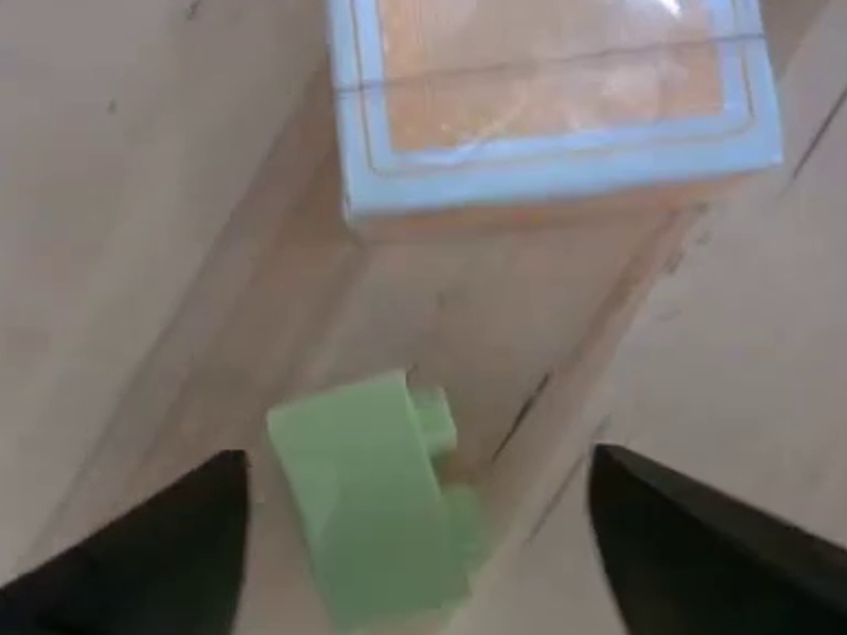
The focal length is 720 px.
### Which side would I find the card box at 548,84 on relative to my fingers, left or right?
Looks like right.

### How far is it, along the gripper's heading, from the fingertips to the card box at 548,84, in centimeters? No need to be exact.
About 2 cm, forward only.

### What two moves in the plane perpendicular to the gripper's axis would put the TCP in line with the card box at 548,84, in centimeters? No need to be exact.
You'd move 2 cm to the right and 6 cm up.

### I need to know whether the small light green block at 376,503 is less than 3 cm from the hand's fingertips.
Yes.

